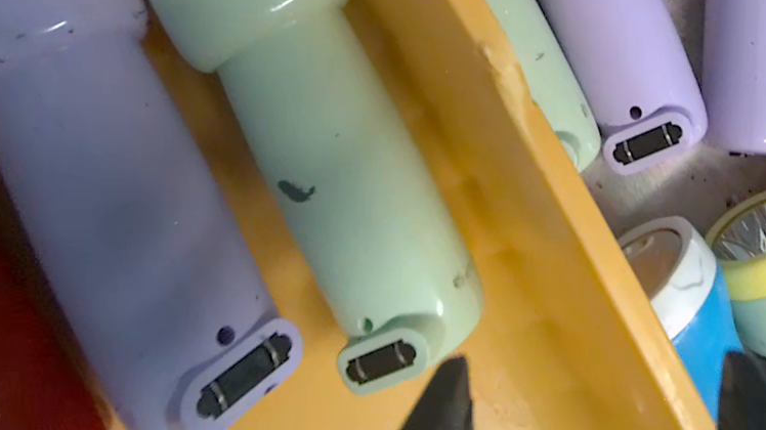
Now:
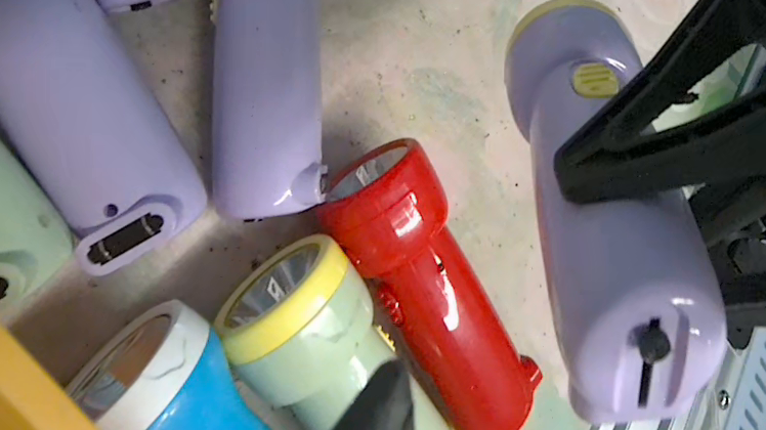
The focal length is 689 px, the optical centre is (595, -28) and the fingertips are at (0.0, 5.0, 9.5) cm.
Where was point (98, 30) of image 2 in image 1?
out of view
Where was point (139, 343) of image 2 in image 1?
[654, 251]
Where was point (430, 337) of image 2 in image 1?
out of view
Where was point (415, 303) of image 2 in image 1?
out of view
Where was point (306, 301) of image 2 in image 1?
out of view
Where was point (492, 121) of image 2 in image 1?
out of view
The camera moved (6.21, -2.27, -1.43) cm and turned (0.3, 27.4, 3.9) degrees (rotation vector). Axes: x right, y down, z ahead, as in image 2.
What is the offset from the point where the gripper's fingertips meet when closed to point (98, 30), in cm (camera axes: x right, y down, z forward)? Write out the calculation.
Match in image 1: out of view, so can't triangulate
Estimated depth ≈ 21.3 cm
Right of the camera ≈ -15.3 cm
Down from the camera ≈ 1.6 cm
Offset = (right, down, depth) - fingertips = (-15.3, 1.6, 21.3) - (0.0, 5.0, 9.5) = (-15.3, -3.4, 11.8) cm
Between the fingers? no
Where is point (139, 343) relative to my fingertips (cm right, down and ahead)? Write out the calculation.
Match in image 1: (654, 251)
Lens distortion: small
Without the rotation = (654, 251) rotated by (-0.3, -27.4, -3.9) degrees = (331, 282)
Shift in x = 331 - 139 = 192 px
Pixels from centre = 331 - 595 = -264 px
Depth = (focal length · move right - pixels from centre · move ahead) / shift = (689 · 6.21 - (-264) · (-1.43)) / 192 = (4278.69 - 377.52) / 192 = 3901.17 / 192 = 20.3 cm
Right of the camera ≈ -13.4 cm
Down from the camera ≈ 10.2 cm
Offset = (right, down, depth) - fingertips = (-13.4, 10.2, 20.3) - (0.0, 5.0, 9.5) = (-13.4, 5.2, 10.8) cm
Between the fingers? no
